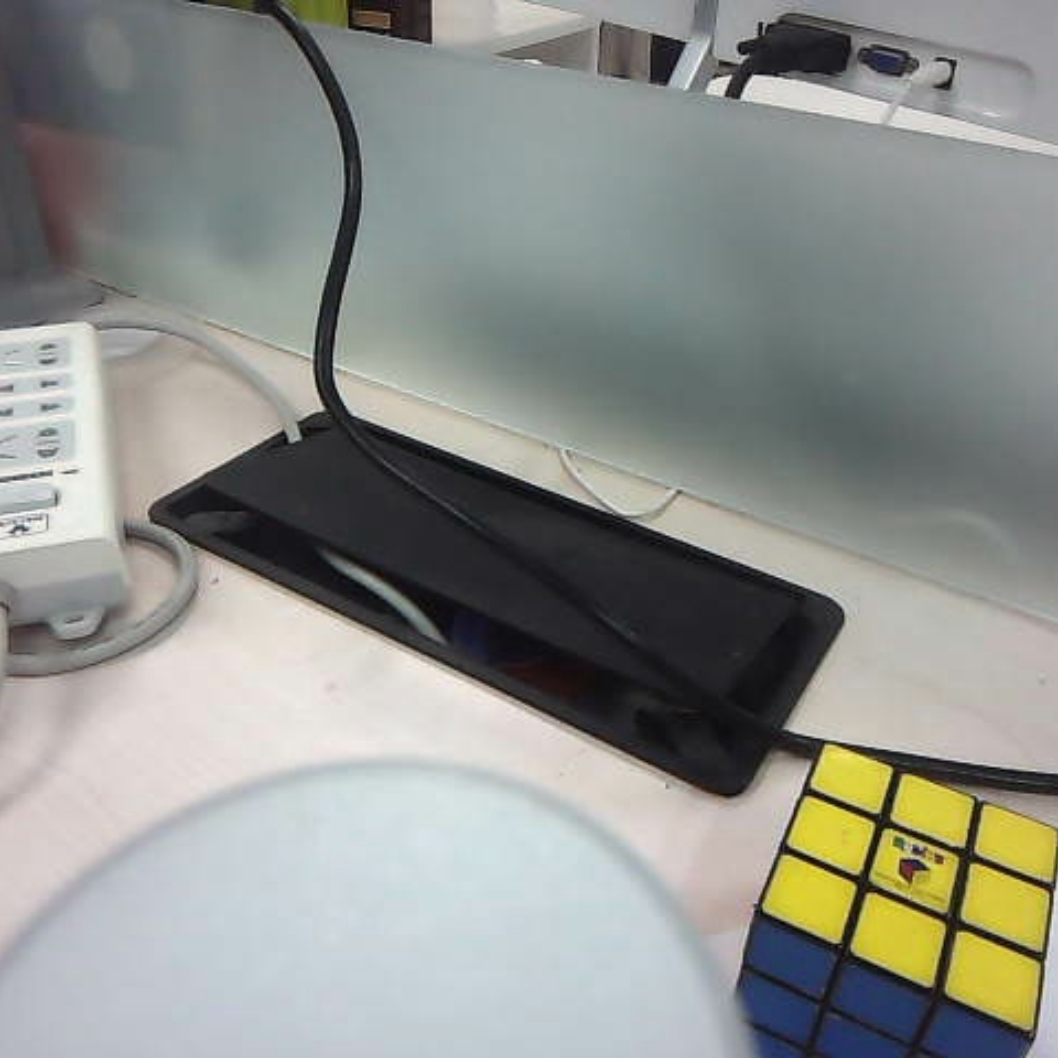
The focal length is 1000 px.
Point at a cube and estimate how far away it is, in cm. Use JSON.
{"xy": [900, 929], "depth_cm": 21.1}
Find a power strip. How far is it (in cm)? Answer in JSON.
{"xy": [29, 463], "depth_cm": 36.7}
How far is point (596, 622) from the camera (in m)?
0.35
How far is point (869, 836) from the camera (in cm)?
22.9
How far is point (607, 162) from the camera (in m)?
0.39
